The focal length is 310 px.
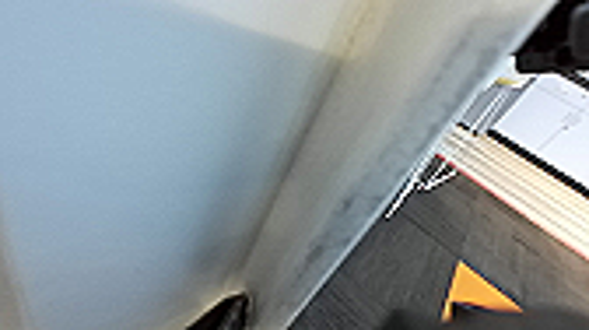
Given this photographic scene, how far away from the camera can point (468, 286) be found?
1533 mm

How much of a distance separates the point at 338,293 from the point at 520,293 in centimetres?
105.1

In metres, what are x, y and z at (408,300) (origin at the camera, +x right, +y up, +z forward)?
(0.519, -0.555, 1.377)

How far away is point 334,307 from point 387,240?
50.9 cm

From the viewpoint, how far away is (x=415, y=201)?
6.272 ft

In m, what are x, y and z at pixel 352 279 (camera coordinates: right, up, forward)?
(0.268, -0.456, 1.360)

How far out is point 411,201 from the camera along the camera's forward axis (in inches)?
74.69

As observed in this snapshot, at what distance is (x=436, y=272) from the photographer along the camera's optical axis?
1549 millimetres

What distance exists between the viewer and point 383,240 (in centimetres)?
158.5

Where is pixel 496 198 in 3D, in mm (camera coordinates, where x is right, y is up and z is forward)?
(1490, -178, 2266)

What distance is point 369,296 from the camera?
1328 mm

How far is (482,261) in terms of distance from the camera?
1703mm

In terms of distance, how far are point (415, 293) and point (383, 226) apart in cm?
36.0

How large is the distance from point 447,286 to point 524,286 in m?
0.517

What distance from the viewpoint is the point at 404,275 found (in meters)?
1.471

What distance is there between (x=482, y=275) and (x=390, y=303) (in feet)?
2.105

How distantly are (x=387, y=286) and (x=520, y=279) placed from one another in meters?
0.867

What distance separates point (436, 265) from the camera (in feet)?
5.199
